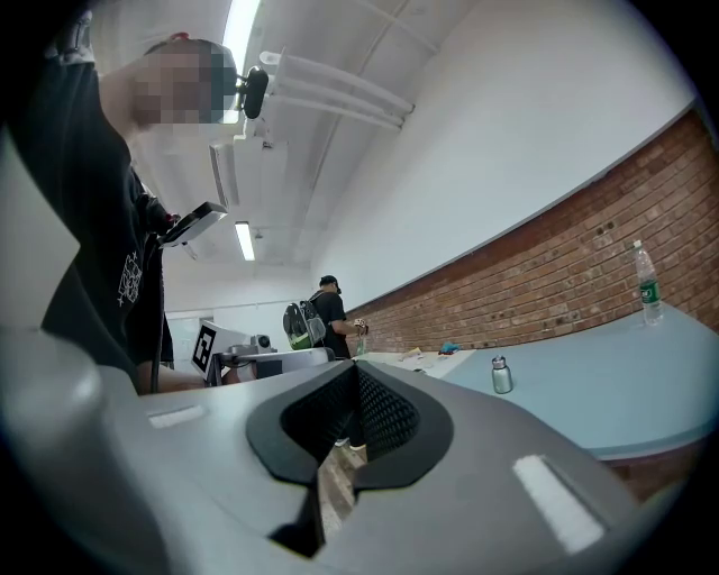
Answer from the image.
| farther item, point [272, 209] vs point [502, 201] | Point [272, 209] |
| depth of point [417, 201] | 4.1 feet |
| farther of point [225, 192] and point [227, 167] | Point [225, 192] |
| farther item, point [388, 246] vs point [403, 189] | Point [388, 246] |
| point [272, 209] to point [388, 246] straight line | 6.9 feet |
